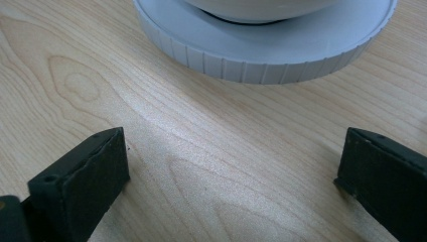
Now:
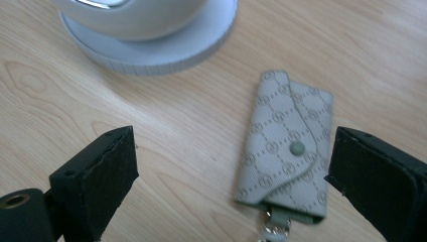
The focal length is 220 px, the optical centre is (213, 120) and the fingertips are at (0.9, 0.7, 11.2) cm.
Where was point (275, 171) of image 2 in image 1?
out of view
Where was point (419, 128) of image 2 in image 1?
out of view
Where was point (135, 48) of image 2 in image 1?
[234, 36]
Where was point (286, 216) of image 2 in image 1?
out of view
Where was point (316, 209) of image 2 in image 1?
out of view
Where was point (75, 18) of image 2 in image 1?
out of view
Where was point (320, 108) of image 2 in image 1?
out of view
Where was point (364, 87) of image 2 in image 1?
out of view
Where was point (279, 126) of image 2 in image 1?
out of view
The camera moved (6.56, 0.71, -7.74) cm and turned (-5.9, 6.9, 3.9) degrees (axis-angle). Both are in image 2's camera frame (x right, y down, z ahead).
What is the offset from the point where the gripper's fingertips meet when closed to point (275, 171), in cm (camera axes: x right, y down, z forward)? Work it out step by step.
Match in image 1: out of view, so can't triangulate
Estimated depth ≈ 14.4 cm
Right of the camera = (x - centre x) · depth / focal length = (275 - 213) · 14.4 / 220 = 4.1 cm
Down from the camera = (y - centre y) · depth / focal length = (171 - 120) · 14.4 / 220 = 3.3 cm
Offset = (right, down, depth) - fingertips = (4.1, 3.3, 14.4) - (0.9, 0.7, 11.2) = (3.2, 2.6, 3.2) cm
Would the fingertips close on that exact spot? no
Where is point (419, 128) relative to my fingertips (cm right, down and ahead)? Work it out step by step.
Match in image 1: out of view, so can't triangulate
Estimated depth ≈ 19.4 cm
Right of the camera ≈ 18.4 cm
Down from the camera ≈ 0.7 cm
Offset = (right, down, depth) - fingertips = (18.4, 0.7, 19.4) - (0.9, 0.7, 11.2) = (17.5, 0.0, 8.2) cm
Would the fingertips close on that exact spot? no
